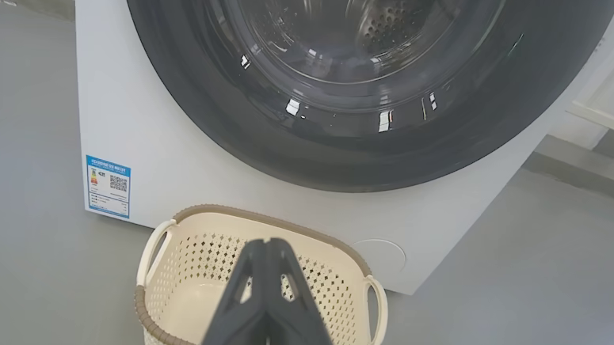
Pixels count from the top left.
### Does a rightward nudge carry the basket at (x=202, y=238) toward the centre or away from the centre of the image?
(1) toward the centre
(2) away from the centre
(1)

### Going by the picture, should the blue label sticker at (x=107, y=175) be shifted right or left to make it less off-centre?
(1) right
(2) left
(1)

